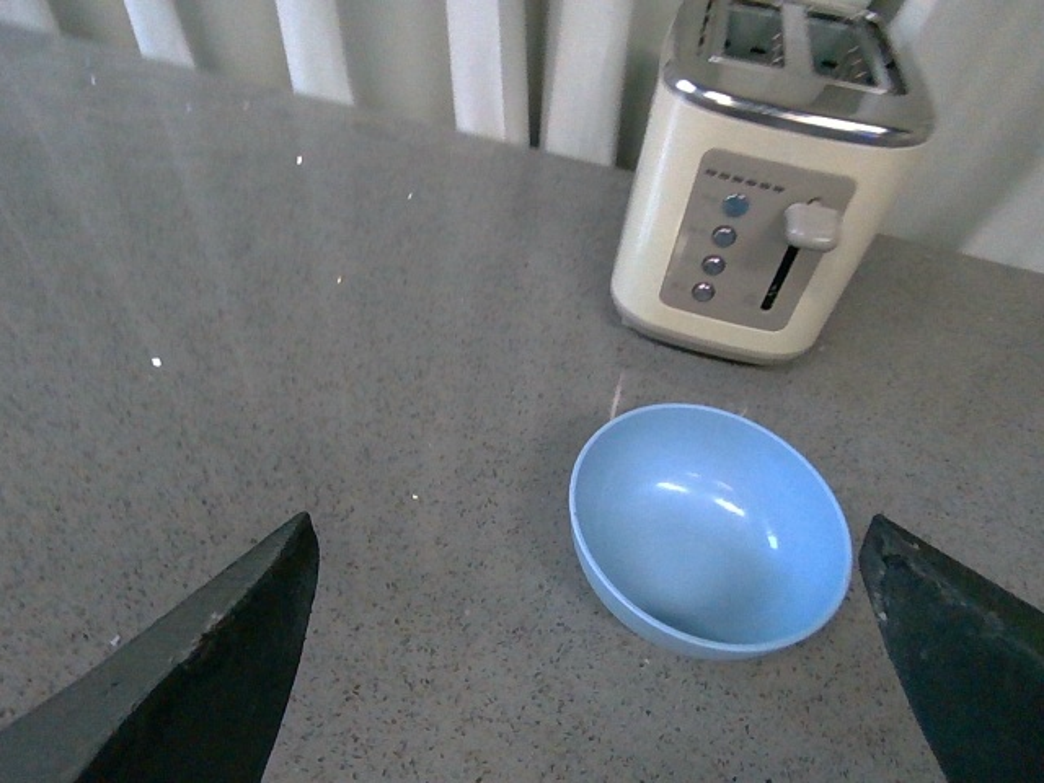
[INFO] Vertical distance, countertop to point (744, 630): 0.016 metres
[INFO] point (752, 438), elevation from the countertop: 0.050 metres
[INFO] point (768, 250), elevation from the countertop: 0.105 metres
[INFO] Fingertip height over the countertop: 0.213 metres
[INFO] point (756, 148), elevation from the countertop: 0.161 metres
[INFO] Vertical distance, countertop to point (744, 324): 0.047 metres
